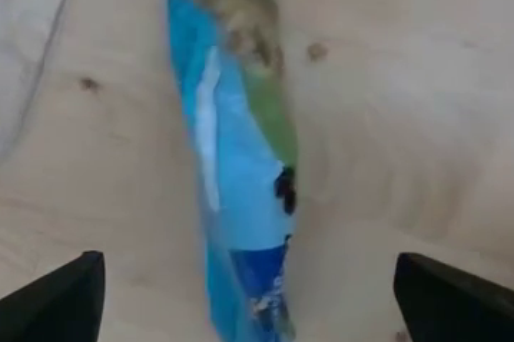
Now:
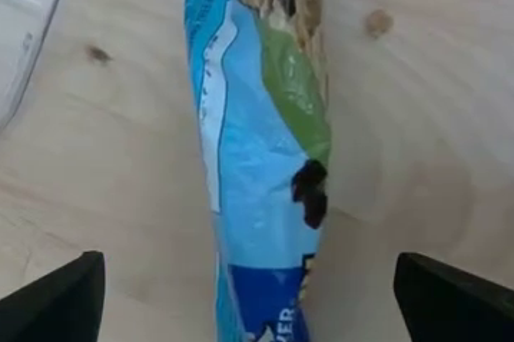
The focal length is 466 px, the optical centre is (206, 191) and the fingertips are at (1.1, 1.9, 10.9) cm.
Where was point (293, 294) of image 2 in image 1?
[280, 265]
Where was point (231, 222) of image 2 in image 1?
[230, 217]
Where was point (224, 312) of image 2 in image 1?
[217, 286]
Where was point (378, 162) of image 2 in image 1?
[326, 157]
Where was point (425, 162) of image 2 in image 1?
[358, 152]
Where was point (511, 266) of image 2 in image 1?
[422, 223]
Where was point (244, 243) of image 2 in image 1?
[241, 232]
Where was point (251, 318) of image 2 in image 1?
[251, 287]
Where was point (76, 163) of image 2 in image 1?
[76, 177]
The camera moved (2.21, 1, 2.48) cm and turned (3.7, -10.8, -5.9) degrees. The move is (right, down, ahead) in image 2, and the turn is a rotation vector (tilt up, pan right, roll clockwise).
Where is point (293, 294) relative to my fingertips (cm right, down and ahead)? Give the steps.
Match in image 1: (280, 265)
Lens distortion: small
Corrected for the turn = (280, 265) rotated by (-3.7, 10.8, 5.9) degrees = (365, 313)
Shift in x = 365 - 293 = 72 px
Pixels from centre = 365 - 206 = 159 px
Depth = (focal length * move right - pixels from centre * move ahead) / shift = (466 * 2.21 - 159 * 2.48) / 72 = (1029.86 - 394.32) / 72 = 635.54 / 72 = 8.8 cm
Right of the camera = (x - centre x) * depth / focal length = (293 - 206) * 8.8 / 466 = 1.6 cm
Down from the camera = (y - centre y) * depth / focal length = (294 - 191) * 8.8 / 466 = 1.9 cm
Offset = (right, down, depth) - fingertips = (1.6, 1.9, 8.8) - (1.1, 1.9, 10.9) = (0.5, 0.0, -2.1) cm
Between the fingers? yes
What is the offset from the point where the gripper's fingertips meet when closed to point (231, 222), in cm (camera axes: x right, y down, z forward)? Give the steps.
Match in image 1: (230, 217)
Lens distortion: small
Corrected for the turn = (230, 217) rotated by (-3.7, 10.8, 5.9) degrees = (316, 256)
Shift in x = 316 - 231 = 85 px
Pixels from centre = 316 - 206 = 110 px
Depth = (focal length * move right - pixels from centre * move ahead) / shift = (466 * 2.21 - 110 * 2.48) / 85 = (1029.86 - 272.8) / 85 = 757.06 / 85 = 8.9 cm
Right of the camera = (x - centre x) * depth / focal length = (231 - 206) * 8.9 / 466 = 0.5 cm
Down from the camera = (y - centre y) * depth / focal length = (222 - 191) * 8.9 / 466 = 0.6 cm
Offset = (right, down, depth) - fingertips = (0.5, 0.6, 8.9) - (1.1, 1.9, 10.9) = (-0.6, -1.3, -2.0) cm
Between the fingers? no
